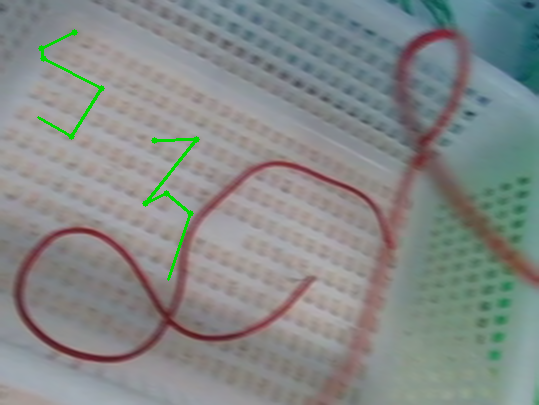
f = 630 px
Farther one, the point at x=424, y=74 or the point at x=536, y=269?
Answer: the point at x=424, y=74
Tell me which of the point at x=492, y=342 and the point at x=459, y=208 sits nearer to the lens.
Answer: the point at x=492, y=342
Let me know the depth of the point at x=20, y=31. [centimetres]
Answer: around 38.4 cm
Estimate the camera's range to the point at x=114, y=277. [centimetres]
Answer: around 36.3 cm
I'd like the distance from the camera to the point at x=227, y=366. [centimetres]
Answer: around 36.4 cm
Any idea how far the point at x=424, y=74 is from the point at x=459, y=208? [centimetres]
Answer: around 9.2 cm
